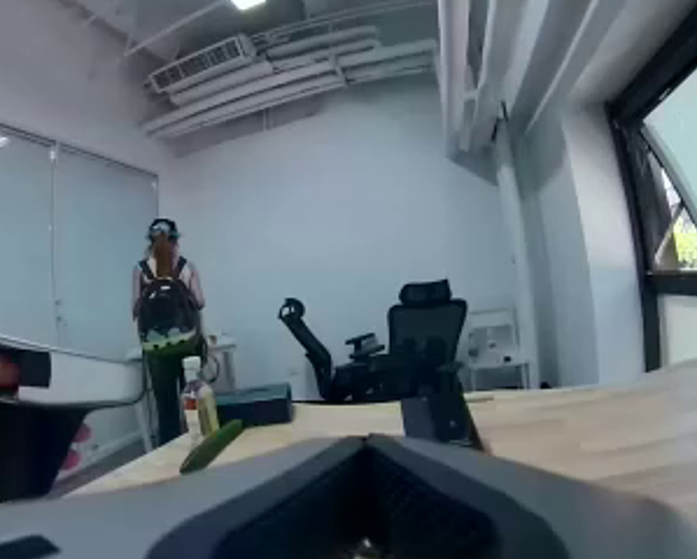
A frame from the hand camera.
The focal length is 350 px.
what is distance of the spot at column 474, row 245 to the camera
In m, please. Just the number.
2.54
the spot at column 245, row 215 further than 1.5 m from cam
Return a boolean.
true
Let me know the depth of the spot at column 541, row 257. In m, please. Just the number.
2.17
What is the depth value of the spot at column 691, row 234, in m? Just the number.
1.20
Depth estimate for the spot at column 497, row 33, please. In m, please. Just the number.
1.14
Does the spot at column 644, row 236 or the spot at column 229, row 434 sit farther from the camera?
spot at column 644, row 236
What is the distance between the spot at column 229, row 434 and the spot at column 541, row 257, measured point to point, in m? Just the number.
2.17
What's the as-the-crow-flies distance from the spot at column 497, row 33 to the spot at column 691, row 234, in m? Just the number.
1.25
